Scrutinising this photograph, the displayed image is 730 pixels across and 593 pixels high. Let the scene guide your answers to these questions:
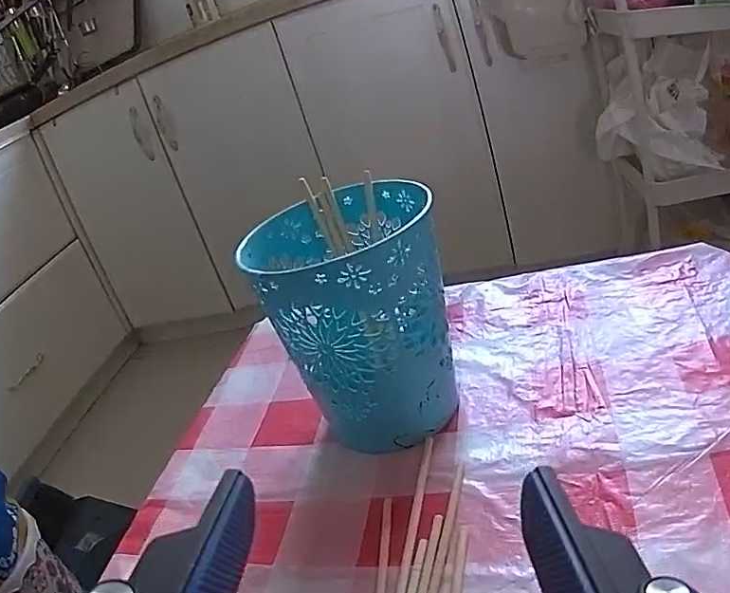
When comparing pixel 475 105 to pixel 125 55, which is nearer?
pixel 475 105

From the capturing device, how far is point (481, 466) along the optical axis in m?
0.367

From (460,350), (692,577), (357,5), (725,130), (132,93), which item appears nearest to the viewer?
(692,577)

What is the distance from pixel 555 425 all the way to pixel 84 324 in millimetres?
1439

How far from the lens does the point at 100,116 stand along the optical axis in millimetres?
1316

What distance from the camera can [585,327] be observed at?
0.457 meters

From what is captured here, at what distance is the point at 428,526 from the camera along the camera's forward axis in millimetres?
336

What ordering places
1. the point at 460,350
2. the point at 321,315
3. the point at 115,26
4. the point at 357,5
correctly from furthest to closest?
1. the point at 115,26
2. the point at 357,5
3. the point at 460,350
4. the point at 321,315

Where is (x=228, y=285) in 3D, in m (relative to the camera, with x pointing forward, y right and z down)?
(1.517, -0.359, -0.032)

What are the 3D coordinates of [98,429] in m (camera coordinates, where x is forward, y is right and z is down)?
(1.384, -0.700, 0.335)

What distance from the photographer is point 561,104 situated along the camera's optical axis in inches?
42.33

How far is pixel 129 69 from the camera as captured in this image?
123.8 cm

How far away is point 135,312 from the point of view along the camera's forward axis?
1.640 meters

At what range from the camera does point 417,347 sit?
1.215 feet

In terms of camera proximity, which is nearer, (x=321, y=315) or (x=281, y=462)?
(x=321, y=315)

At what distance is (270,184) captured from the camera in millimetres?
1335

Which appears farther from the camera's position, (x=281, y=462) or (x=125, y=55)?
(x=125, y=55)

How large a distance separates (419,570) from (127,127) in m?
1.321

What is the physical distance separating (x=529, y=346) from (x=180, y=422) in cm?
105.1

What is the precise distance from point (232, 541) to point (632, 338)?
1.304 ft

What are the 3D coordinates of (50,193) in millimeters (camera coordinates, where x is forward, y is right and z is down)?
(1427, -864, -296)

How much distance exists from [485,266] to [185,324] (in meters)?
0.860

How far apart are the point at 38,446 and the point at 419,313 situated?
1296 millimetres
